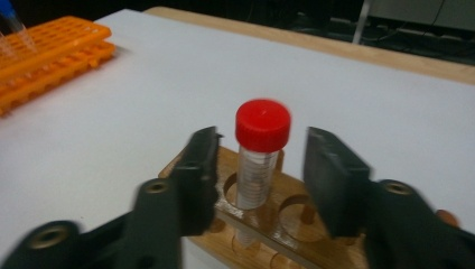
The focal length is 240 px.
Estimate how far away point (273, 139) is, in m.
0.08
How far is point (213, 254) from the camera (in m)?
0.17
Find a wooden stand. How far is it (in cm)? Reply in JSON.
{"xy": [294, 244], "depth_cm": 10.0}
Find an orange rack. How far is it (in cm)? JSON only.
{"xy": [72, 49], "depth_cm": 34.9}
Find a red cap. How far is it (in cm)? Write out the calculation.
Position in the image: (262, 116)
Edges: (236, 126), (289, 126)
Apparent span = 289 − 236 = 53 px
Physical span ≈ 1.9 cm
Depth = focal length × physical span ÷ apparent span = 240 × 1.9 ÷ 53 = 8.6 cm
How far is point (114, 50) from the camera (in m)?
0.43
